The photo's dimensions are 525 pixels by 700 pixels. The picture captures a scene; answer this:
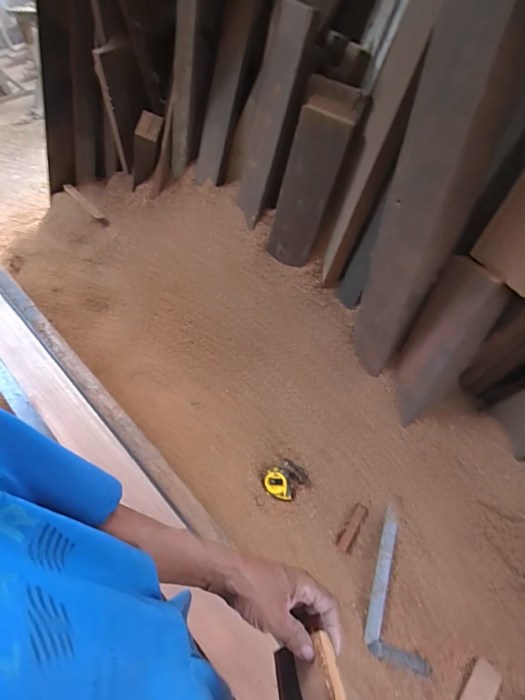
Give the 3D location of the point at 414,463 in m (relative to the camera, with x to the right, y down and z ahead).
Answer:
(0.341, 0.254, 0.835)

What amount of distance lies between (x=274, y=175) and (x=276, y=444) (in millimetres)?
718

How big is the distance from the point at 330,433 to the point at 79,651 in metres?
0.73

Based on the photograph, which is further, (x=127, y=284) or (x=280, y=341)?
(x=127, y=284)

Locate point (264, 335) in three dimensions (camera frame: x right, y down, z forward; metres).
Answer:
(0.006, -0.041, 1.025)

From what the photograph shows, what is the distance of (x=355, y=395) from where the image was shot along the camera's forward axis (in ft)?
3.01

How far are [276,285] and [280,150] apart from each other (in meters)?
0.36

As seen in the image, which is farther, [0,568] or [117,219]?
[117,219]

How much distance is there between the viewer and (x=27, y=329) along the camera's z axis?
0.88m

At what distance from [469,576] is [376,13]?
4.055ft

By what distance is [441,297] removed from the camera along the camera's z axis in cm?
75.5

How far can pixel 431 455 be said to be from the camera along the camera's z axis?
822 millimetres

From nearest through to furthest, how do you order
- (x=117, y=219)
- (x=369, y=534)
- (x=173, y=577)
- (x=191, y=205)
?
(x=173, y=577) → (x=369, y=534) → (x=191, y=205) → (x=117, y=219)

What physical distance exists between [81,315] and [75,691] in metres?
1.29

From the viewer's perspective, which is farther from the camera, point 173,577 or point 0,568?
point 173,577

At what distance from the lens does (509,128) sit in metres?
0.63

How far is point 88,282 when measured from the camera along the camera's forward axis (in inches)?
54.34

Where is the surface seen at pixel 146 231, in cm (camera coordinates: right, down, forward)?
(-42.0, -43.0, 134.7)

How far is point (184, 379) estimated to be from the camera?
112.6 centimetres

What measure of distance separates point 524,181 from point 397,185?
0.21 metres

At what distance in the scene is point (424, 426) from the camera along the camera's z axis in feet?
2.73

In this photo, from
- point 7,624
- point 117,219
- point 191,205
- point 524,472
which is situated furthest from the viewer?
point 117,219

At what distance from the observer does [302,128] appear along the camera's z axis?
2.879 feet
